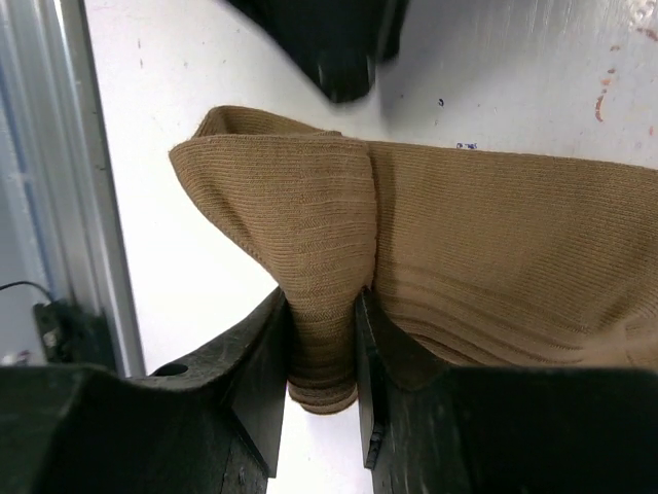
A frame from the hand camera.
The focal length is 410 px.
Does the tan-brown soft fabric sock at (517, 259) appear on the right-hand side relative to the gripper? Return a boolean.
=> True
